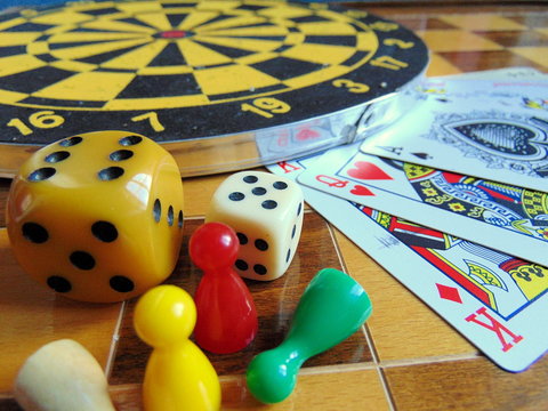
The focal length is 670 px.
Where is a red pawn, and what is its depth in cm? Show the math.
Location: (220, 292)
Edge pixels: (210, 223), (230, 352)
Apparent size = sqrt((230 - 210)^2 + (352 - 223)^2) = 131 px
Actual size: about 2.1 cm
Depth = focal length * actual size / apparent size = 670 * 2.1 / 131 = 10.7 cm
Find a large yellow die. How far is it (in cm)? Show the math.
Location: (98, 216)
Edge pixels: (9, 239), (180, 195)
Apparent size = sqrt((180 - 9)^2 + (239 - 195)^2) = 177 px
Actual size: about 2.9 cm
Depth = focal length * actual size / apparent size = 670 * 2.9 / 177 = 11.0 cm
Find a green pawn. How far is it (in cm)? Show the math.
Location: (309, 332)
Edge pixels: (255, 396), (355, 281)
Apparent size = sqrt((355 - 255)^2 + (396 - 281)^2) = 152 px
Actual size: about 2.4 cm
Depth = focal length * actual size / apparent size = 670 * 2.4 / 152 = 10.6 cm
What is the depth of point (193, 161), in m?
0.15
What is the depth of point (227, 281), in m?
0.11
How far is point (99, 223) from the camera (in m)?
0.11
